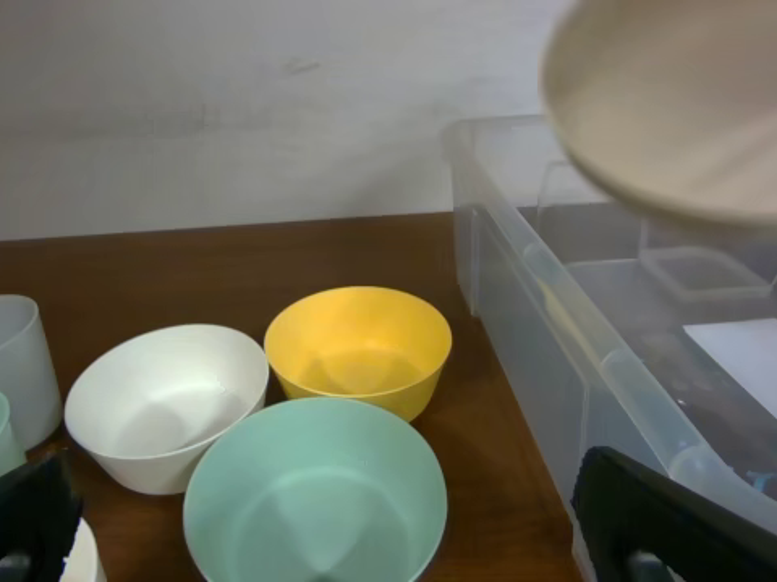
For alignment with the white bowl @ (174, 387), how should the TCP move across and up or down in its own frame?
In the gripper's frame, pointing the fingers straight at the white bowl @ (174, 387) calls for a shift of 11.0cm left and 14.8cm down.

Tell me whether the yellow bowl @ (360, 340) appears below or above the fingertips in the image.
The yellow bowl @ (360, 340) appears above the fingertips in the image.

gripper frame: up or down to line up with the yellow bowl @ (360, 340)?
To aim directly at the yellow bowl @ (360, 340), the end effector must shift, in its own frame, down.

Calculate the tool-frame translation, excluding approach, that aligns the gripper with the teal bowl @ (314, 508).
To center the teal bowl @ (314, 508) on the tool axis, the gripper moves 0.9cm left and 15.5cm down.

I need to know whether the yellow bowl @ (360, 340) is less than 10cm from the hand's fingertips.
No

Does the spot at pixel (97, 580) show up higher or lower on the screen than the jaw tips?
In the camera image, the spot at pixel (97, 580) appears lower than the jaw tips.

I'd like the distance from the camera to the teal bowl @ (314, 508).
Along the camera's viewing axis, the teal bowl @ (314, 508) is 28.0cm out.

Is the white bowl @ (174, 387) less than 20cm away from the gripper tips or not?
No

